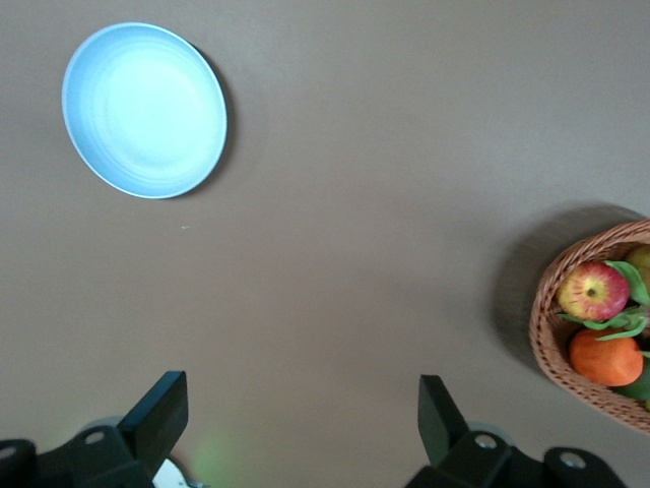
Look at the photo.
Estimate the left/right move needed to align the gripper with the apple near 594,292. Right: 31.8 cm.
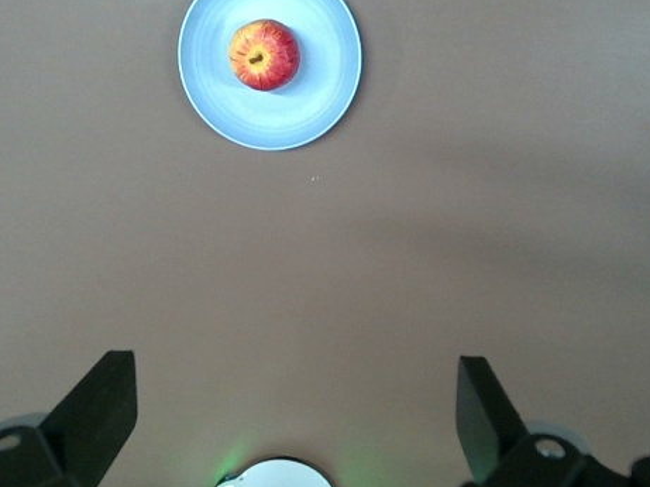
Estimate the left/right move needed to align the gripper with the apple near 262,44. Left: 6.0 cm.
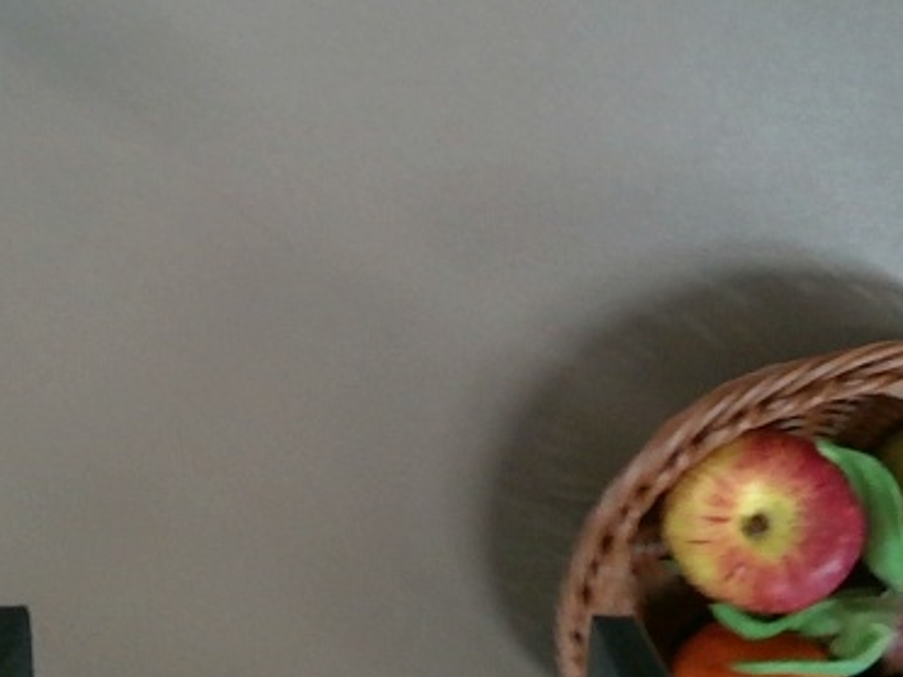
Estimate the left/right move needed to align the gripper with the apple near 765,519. Right: 15.8 cm.
